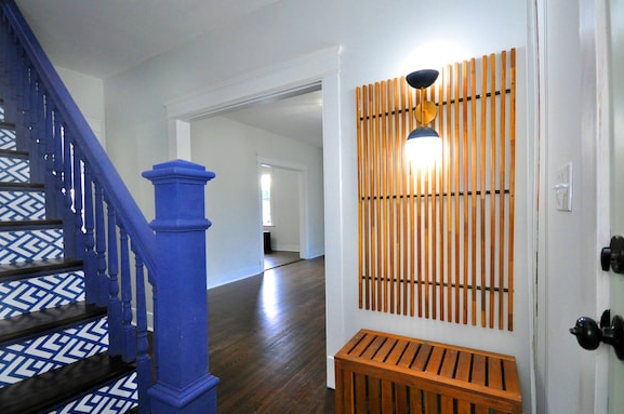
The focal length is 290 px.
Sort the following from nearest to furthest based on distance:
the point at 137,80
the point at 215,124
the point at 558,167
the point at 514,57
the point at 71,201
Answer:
1. the point at 558,167
2. the point at 514,57
3. the point at 71,201
4. the point at 137,80
5. the point at 215,124

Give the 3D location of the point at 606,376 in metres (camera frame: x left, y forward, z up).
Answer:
(-0.65, 0.59, -0.37)

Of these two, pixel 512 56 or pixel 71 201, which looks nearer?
pixel 512 56

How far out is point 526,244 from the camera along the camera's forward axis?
4.89 feet

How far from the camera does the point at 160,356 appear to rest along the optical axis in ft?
3.24

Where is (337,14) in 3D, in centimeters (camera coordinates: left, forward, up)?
(-19, 204, 135)

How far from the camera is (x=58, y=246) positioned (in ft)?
5.96

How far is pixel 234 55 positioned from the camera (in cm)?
258

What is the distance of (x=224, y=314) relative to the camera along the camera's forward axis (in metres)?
3.56

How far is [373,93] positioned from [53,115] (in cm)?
209

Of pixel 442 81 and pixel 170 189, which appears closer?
pixel 170 189

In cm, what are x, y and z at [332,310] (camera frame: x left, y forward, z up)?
(-15, 203, -74)

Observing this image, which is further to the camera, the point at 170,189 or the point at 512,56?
the point at 512,56

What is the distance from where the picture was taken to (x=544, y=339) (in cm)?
121

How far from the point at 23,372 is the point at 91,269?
1.67 feet

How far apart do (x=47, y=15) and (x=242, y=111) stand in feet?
8.16

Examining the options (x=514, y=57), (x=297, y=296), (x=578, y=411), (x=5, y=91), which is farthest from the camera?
(x=297, y=296)

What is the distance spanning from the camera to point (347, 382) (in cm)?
150

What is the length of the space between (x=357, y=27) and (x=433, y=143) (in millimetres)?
995

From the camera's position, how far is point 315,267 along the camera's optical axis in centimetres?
617

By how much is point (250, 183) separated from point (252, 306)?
257cm

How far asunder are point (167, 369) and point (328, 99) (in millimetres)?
1796

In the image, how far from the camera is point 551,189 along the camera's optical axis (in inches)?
44.3
